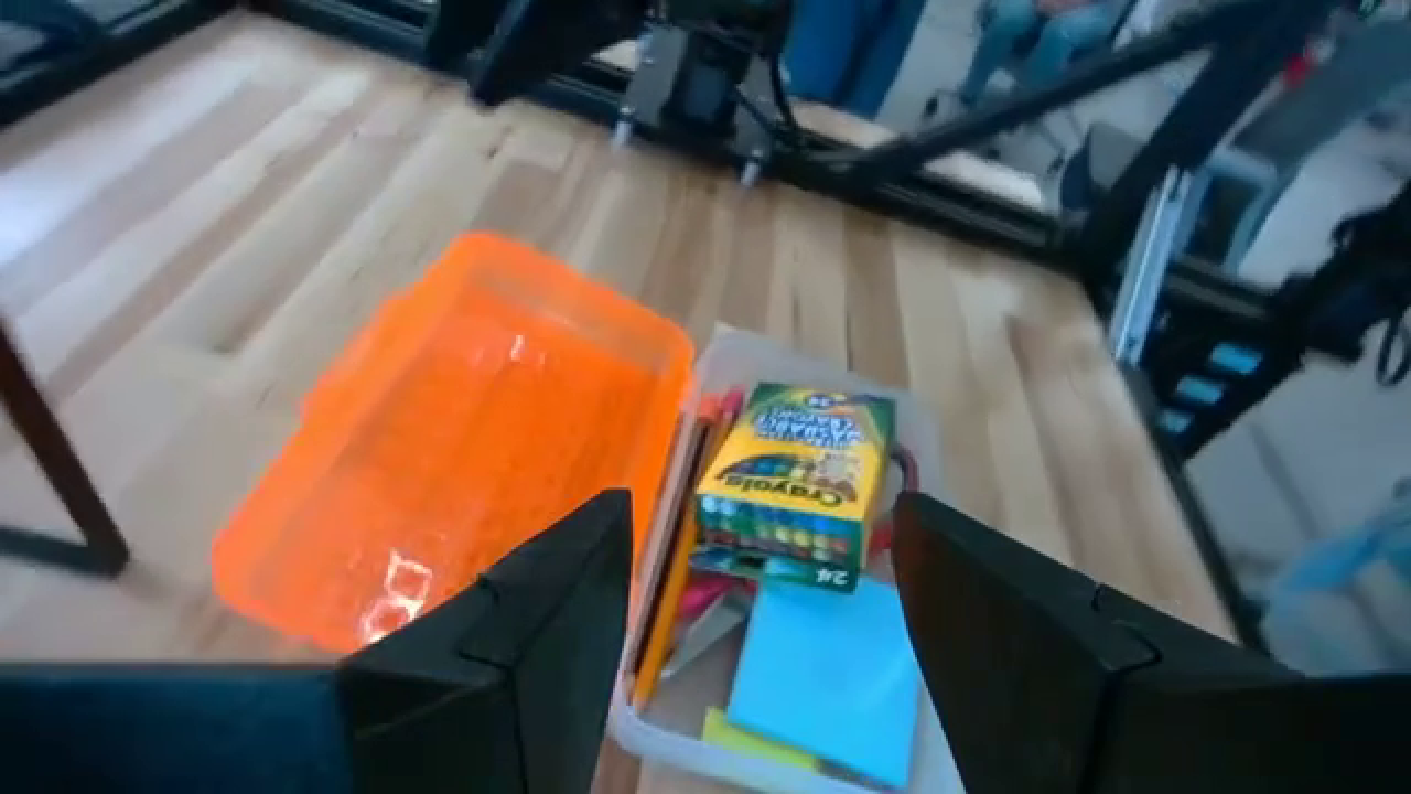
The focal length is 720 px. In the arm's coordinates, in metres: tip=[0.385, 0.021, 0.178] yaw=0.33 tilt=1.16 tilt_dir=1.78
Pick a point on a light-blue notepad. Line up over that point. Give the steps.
Light-blue notepad: pixel (827, 676)
Spot straight below the gripper: below the image
Offset right in the image ≈ 0.085 m
Offset up in the image ≈ 0.064 m
Image right, in the arm's axes = (cos(yaw), sin(yaw)) = (cos(0.33), sin(0.33)) = (0.946, 0.324)
Image up, in the arm's axes = (-sin(yaw), cos(yaw)) = (-0.324, 0.946)
Move = offset right × image right + offset up × image up = 0.085 × (0.946, 0.324) + 0.064 × (-0.324, 0.946) = (0.060, 0.088) m
Target = tip + move = (0.385, 0.021) + (0.060, 0.088) = (0.445, 0.109) m
Length of the move = √(0.060² + 0.088²) = 0.107 m
Already lined up (within 0.02 m)? 0.107 ≥ 0.02, so no
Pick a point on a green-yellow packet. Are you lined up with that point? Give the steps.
Green-yellow packet: pixel (799, 477)
Spot straight below the gripper: below the image
Offset right in the image ≈ 0.066 m
Offset up in the image ≈ 0.133 m
Image right, in the arm's axes = (cos(yaw), sin(yaw)) = (cos(0.33), sin(0.33)) = (0.946, 0.324)
Image up, in the arm's axes = (-sin(yaw), cos(yaw)) = (-0.324, 0.946)
Move = offset right × image right + offset up × image up = 0.066 × (0.946, 0.324) + 0.133 × (-0.324, 0.946) = (0.019, 0.147) m
Target = tip + move = (0.385, 0.021) + (0.019, 0.147) = (0.404, 0.168) m
Length of the move = √(0.019² + 0.147²) = 0.148 m
Lined up (within 0.02 m)? 0.148 ≥ 0.02, so no
